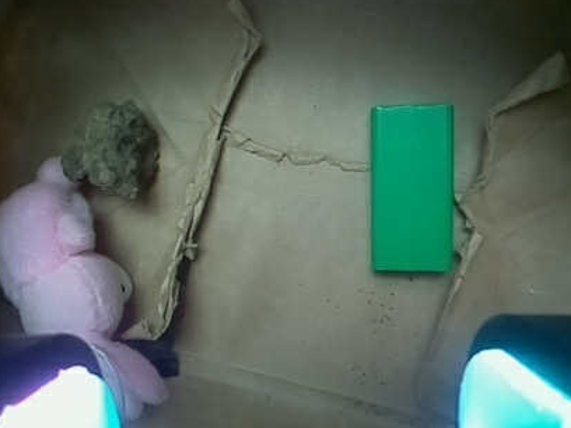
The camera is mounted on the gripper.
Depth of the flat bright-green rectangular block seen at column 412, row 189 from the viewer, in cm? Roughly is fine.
17 cm.
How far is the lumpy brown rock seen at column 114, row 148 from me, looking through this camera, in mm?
157 mm.
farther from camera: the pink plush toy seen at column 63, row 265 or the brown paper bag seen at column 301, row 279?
The brown paper bag.
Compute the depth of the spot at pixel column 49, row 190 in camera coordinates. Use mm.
155 mm.
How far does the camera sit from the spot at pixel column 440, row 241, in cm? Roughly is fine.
17 cm.
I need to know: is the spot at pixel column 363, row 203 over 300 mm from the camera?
No.
